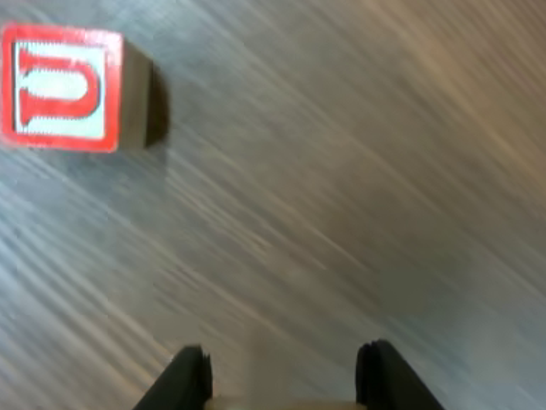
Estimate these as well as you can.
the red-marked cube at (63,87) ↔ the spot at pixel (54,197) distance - 47 mm
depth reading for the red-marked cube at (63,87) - 117 mm
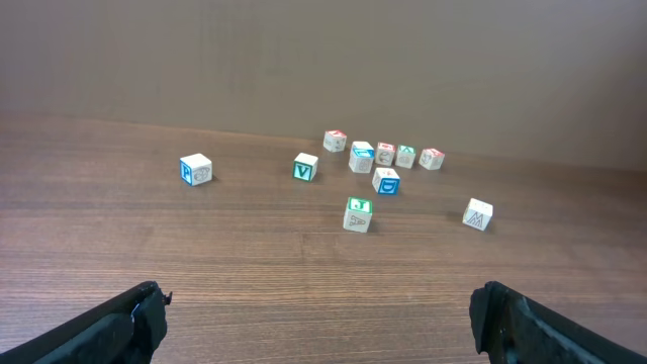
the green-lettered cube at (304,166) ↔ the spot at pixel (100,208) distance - 256 mm
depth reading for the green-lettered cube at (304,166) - 481 mm
